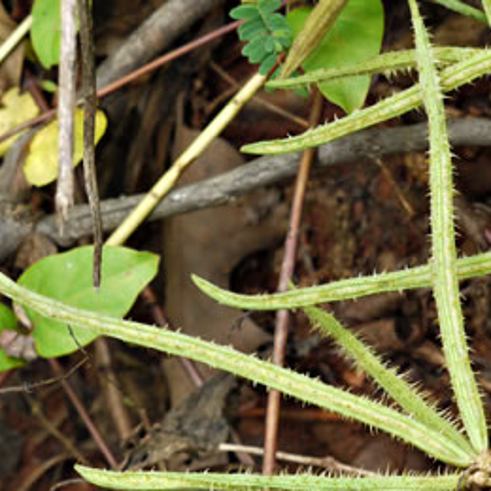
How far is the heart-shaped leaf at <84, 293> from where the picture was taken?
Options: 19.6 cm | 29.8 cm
29.8 cm
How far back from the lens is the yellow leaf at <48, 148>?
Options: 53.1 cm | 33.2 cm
33.2 cm
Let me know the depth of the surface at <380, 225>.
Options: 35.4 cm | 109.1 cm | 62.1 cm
35.4 cm
